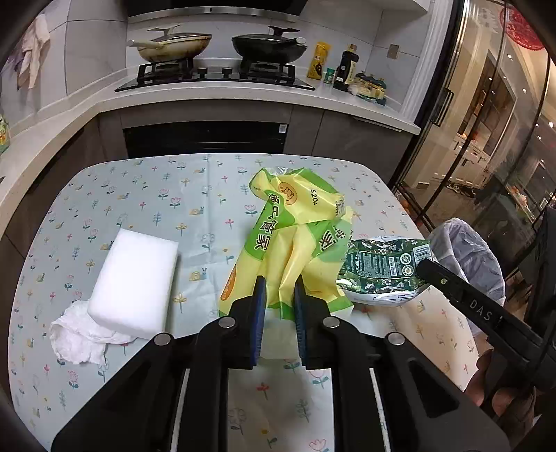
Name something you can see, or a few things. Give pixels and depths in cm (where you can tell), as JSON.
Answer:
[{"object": "carton", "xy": [382, 267], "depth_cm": 18.0}, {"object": "white foam block", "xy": [136, 282], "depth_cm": 14.7}, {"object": "crumpled tissue", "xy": [76, 333]}, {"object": "flowered table", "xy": [138, 194], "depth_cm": 27.6}]

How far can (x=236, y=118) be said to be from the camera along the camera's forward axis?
0.632 meters

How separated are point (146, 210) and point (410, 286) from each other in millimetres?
330

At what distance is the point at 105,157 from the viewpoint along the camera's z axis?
0.563m

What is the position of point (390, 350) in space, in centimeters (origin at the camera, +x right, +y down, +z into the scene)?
(3.6, 4.1, 5.4)

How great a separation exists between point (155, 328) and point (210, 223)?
6.13 inches

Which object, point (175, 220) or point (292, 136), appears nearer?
point (175, 220)

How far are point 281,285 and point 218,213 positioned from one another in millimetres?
199

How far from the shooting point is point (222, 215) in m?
0.274

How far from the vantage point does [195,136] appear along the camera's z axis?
64.3cm

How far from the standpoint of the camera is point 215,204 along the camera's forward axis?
0.937 ft

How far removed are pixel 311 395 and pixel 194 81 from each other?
82.0 centimetres

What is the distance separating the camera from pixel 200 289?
0.201 metres

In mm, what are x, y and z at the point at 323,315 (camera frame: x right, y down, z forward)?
(17, 35, 77)

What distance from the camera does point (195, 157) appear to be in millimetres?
362

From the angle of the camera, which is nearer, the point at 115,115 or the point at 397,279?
the point at 397,279

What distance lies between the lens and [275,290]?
0.330ft

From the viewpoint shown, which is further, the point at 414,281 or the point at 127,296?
the point at 414,281
